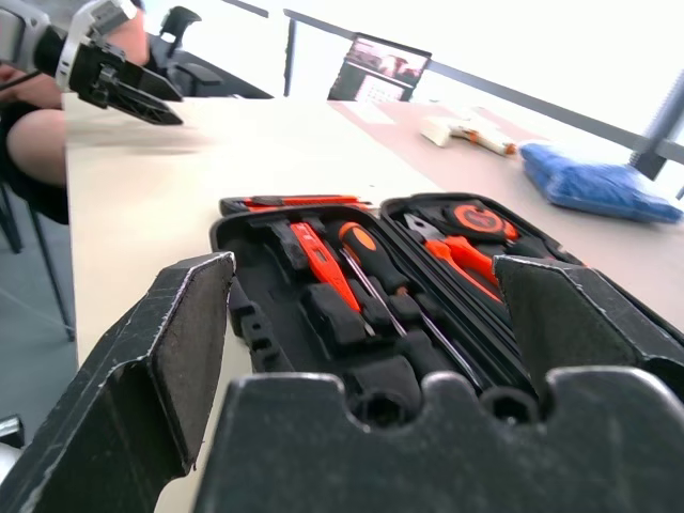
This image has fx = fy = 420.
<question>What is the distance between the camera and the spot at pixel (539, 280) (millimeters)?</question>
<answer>The spot at pixel (539, 280) sits about 81 mm away.</answer>
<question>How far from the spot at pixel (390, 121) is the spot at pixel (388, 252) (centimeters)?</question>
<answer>Best guess: 47.5 cm.</answer>
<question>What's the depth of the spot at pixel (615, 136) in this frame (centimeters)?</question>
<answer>That's 80.1 cm.</answer>
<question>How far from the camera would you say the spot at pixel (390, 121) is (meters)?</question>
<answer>I'd say 0.744 m.</answer>
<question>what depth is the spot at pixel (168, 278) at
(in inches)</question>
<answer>Around 2.9 in.</answer>
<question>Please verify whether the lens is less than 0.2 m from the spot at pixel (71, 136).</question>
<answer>No</answer>
